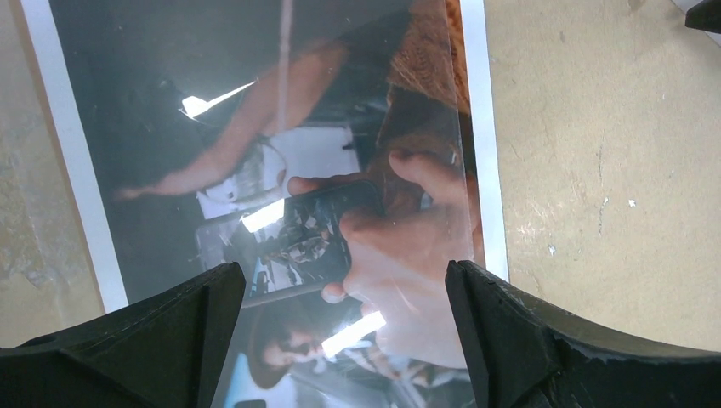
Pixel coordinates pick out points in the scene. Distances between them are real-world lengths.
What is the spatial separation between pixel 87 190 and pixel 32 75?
8.1 cm

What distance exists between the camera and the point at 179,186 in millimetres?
255

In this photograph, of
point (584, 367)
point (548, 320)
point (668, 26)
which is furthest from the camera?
point (668, 26)

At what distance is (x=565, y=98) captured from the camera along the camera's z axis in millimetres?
265

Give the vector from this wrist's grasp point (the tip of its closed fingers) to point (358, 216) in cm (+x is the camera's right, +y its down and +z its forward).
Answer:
(0.2, -1.9, 11.7)

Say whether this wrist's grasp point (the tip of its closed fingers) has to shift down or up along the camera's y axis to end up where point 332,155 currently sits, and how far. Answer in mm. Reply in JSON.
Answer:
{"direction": "up", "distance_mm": 61}

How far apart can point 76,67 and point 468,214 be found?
286 mm

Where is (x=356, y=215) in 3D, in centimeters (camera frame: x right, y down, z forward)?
(-0.7, 0.6, 26.5)

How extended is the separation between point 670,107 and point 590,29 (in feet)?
0.28

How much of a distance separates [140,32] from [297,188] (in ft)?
0.47

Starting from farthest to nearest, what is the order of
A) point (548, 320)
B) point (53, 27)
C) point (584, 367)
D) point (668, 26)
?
1. point (668, 26)
2. point (53, 27)
3. point (548, 320)
4. point (584, 367)

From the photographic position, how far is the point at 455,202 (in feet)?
0.88

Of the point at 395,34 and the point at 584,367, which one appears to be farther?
the point at 395,34

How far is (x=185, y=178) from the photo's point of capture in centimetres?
25.4

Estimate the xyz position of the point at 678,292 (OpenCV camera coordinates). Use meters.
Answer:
(0.253, 0.069, 0.293)

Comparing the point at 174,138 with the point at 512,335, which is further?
the point at 174,138

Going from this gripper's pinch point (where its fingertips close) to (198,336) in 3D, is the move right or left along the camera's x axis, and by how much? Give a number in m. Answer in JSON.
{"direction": "left", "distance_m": 0.042}

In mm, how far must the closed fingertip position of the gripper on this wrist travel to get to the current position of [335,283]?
128

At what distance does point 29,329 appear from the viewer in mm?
266

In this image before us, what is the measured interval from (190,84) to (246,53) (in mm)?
43

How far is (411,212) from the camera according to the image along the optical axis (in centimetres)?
26.7

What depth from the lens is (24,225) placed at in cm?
25.5

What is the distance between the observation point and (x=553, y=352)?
73 mm

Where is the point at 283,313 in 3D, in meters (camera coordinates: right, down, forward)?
(-0.062, 0.079, 0.273)

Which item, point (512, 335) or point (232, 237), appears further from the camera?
point (232, 237)

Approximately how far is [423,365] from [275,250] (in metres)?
0.15

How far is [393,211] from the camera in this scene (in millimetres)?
266
